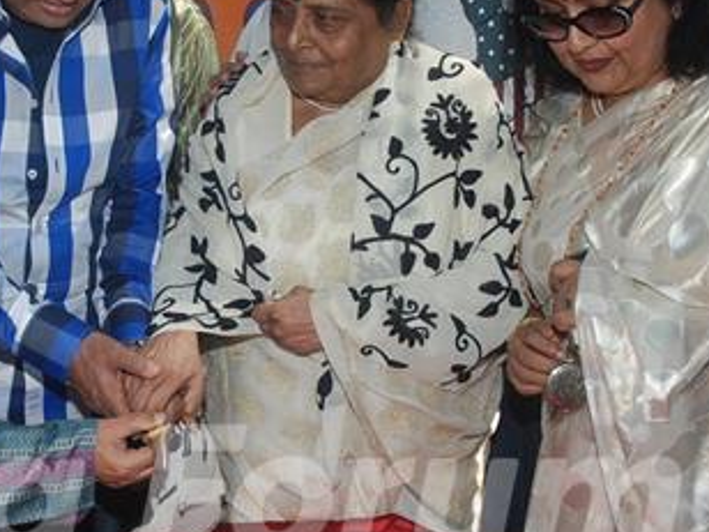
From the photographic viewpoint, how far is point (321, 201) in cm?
288

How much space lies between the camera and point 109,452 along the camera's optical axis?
89.1 inches

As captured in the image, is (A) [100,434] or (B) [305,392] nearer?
(A) [100,434]

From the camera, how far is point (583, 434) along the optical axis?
271cm

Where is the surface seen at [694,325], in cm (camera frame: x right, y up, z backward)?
(59, -11, -262)

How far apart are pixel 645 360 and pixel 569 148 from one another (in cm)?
49

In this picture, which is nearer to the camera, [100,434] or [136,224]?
[100,434]

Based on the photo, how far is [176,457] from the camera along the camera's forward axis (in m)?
2.86

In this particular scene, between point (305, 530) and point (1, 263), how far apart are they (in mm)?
787

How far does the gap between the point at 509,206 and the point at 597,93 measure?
10.6 inches

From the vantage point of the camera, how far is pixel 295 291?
112 inches

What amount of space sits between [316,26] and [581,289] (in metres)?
0.71

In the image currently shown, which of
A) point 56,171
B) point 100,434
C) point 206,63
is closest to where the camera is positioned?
point 100,434

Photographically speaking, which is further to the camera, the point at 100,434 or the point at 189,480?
the point at 189,480

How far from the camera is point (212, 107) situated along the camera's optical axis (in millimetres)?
2999

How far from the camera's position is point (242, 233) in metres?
2.91

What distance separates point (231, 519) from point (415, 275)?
630mm

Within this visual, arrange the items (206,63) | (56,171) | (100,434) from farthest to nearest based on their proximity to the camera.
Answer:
1. (206,63)
2. (56,171)
3. (100,434)

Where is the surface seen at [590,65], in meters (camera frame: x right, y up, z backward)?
(0.43, 0.37, -2.74)

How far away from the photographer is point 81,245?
2837 mm

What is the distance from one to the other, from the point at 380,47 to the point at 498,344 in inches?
24.6

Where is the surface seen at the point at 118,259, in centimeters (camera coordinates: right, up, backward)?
(-47, 1, -288)

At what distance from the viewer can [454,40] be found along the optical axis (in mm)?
3315
